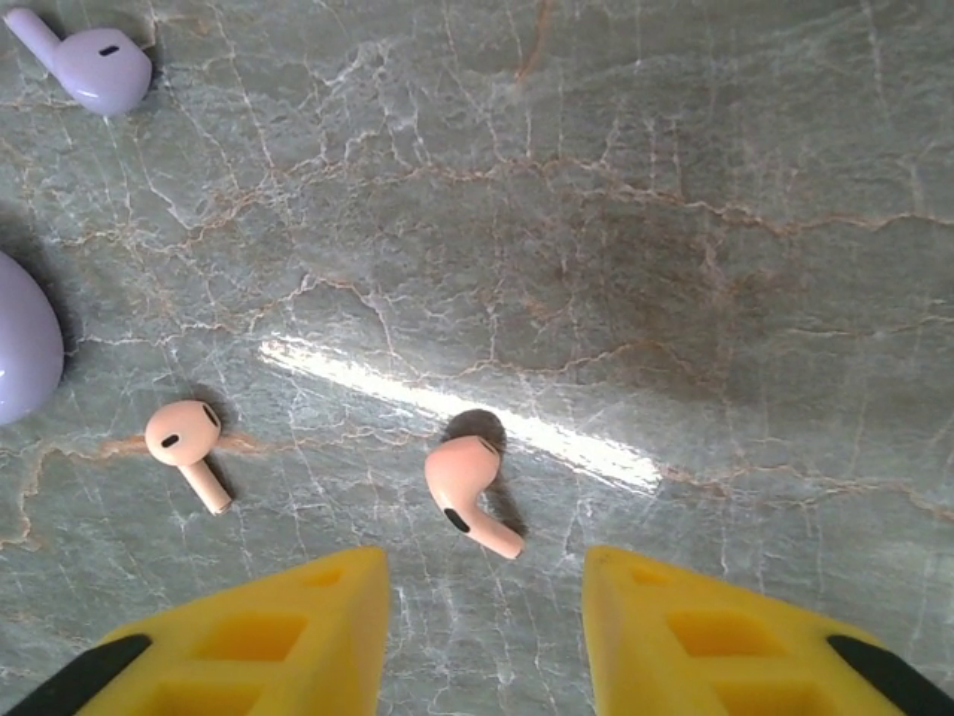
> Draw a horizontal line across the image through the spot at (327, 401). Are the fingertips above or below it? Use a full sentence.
The fingertips appear below the spot at (327, 401) in the image.
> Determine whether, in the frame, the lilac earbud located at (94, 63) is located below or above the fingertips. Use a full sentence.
In the frame, the lilac earbud located at (94, 63) is above the fingertips.
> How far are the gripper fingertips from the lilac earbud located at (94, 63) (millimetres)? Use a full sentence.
The lilac earbud located at (94, 63) sits 121 mm from the gripper's fingertips.
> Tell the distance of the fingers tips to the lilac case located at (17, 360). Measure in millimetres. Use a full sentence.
The gap from the gripper tips to the lilac case located at (17, 360) is around 126 mm.
